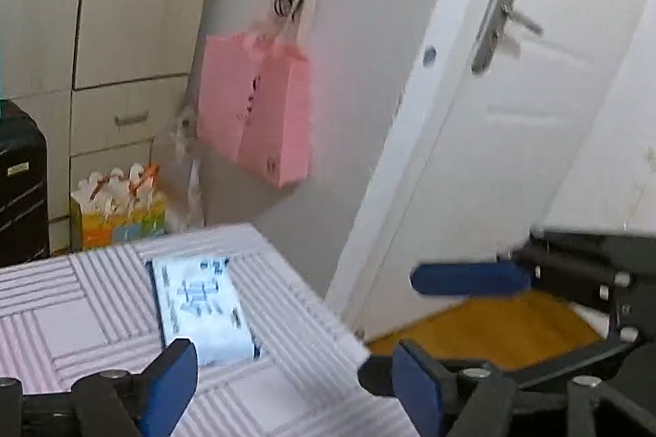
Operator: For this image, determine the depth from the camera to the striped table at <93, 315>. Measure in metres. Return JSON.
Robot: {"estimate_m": 0.436}
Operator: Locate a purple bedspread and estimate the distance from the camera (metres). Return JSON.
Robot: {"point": null, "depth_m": null}
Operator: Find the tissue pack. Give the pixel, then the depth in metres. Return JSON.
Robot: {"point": [204, 313], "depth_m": 0.458}
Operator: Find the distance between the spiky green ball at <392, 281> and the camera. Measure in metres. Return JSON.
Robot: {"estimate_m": null}
